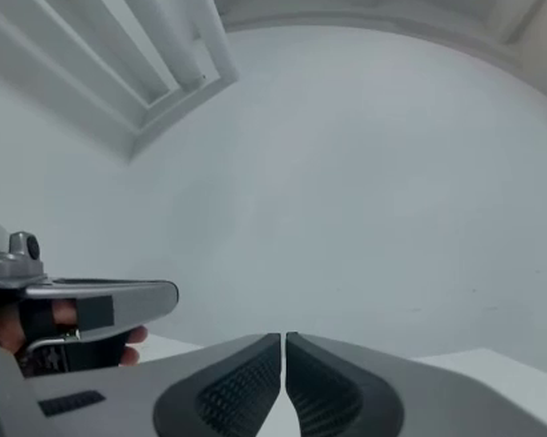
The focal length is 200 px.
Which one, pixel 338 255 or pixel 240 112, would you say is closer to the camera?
pixel 338 255

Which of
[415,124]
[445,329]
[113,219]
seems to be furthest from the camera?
[113,219]

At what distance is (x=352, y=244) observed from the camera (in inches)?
25.17

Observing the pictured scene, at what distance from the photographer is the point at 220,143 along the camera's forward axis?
0.82 metres

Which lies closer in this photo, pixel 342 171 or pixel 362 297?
pixel 362 297

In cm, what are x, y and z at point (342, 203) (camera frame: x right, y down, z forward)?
(24.0, -5.6, 67.9)

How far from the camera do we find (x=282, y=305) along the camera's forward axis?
626mm

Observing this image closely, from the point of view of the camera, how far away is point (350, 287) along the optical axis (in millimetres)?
606

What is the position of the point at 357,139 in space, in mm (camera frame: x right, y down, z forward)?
(323, -313, 730)

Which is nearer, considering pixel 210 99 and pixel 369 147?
pixel 369 147

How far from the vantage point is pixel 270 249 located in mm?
679

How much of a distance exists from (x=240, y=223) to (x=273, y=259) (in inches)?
6.99

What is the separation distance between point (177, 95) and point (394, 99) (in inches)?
42.42

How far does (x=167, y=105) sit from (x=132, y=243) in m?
0.73

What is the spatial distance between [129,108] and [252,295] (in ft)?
3.71

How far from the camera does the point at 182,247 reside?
2.414ft

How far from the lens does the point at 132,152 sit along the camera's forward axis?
3.008ft

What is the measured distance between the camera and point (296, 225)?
0.69 m

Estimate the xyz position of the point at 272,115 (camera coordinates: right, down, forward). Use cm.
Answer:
(-0.8, -44.1, 81.8)

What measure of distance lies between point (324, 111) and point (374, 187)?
1.262 ft

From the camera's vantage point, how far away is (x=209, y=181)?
785 mm

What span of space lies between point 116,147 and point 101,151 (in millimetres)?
89

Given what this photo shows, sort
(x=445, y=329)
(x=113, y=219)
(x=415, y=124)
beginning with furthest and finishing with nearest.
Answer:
(x=113, y=219) > (x=415, y=124) > (x=445, y=329)
